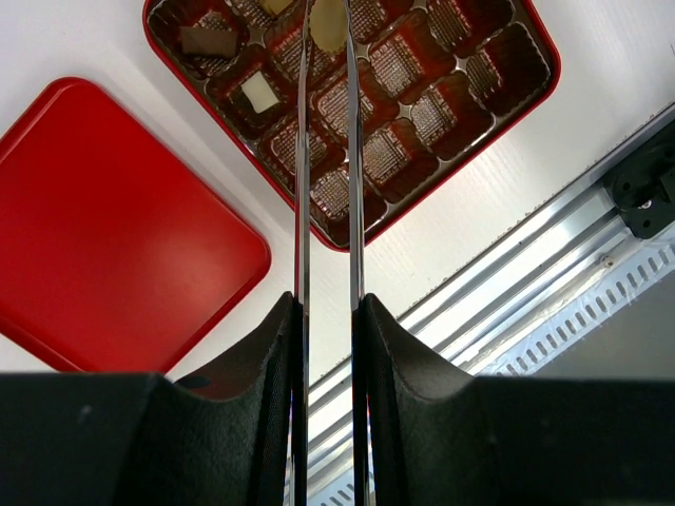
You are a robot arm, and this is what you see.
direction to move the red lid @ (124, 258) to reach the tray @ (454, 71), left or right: right
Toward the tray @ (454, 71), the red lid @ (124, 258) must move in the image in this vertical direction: up.
